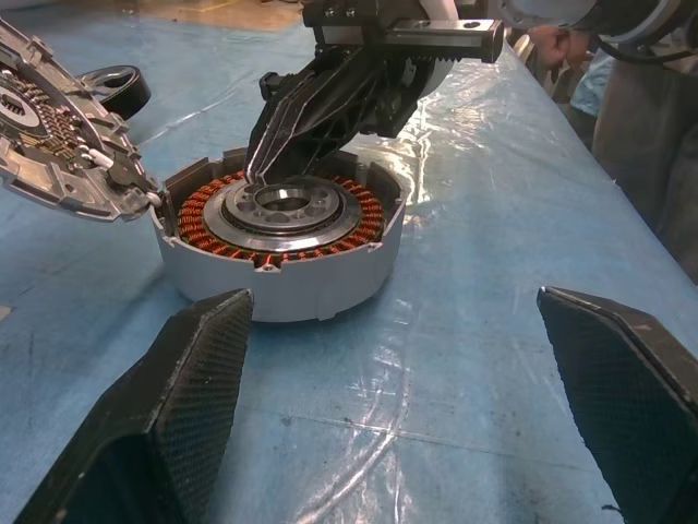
Q1. Calculate the distance from the surface at [608, 340] to the surface at [488, 294].
Options: 0.051 m | 0.093 m | 0.168 m | 0.028 m
A1. 0.093 m

Q2. Which one's nearer, the surface at [371, 415] or the surface at [97, 427]?
Options: the surface at [97, 427] | the surface at [371, 415]
A2. the surface at [97, 427]

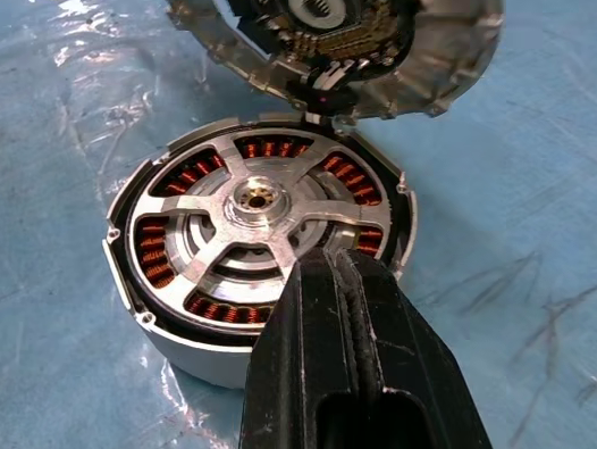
Q3. Calculate the distance from the surface at [582, 19] to the surface at [325, 35].
Options: 0.155 m | 0.220 m
A3. 0.220 m

Q4. Which one's nearer, the surface at [582, 19] or the surface at [448, 147]?
Options: the surface at [448, 147] | the surface at [582, 19]
A4. the surface at [448, 147]

